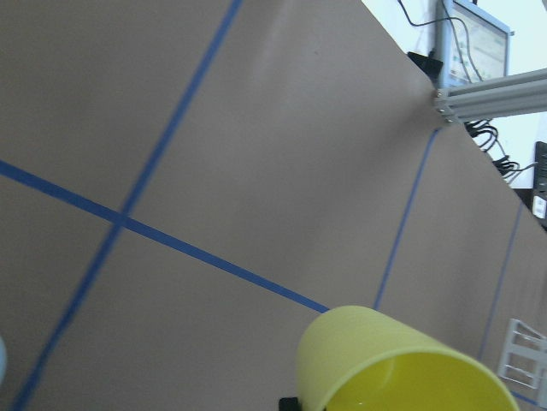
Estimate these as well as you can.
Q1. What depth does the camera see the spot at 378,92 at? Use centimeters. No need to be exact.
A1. Roughly 55 centimeters.

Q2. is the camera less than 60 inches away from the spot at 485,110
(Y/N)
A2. Y.

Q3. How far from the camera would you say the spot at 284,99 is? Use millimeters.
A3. Roughly 459 millimeters from the viewpoint.

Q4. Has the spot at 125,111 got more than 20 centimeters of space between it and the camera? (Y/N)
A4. Y.

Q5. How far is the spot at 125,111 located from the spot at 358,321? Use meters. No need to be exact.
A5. Somewhere around 0.28 meters.

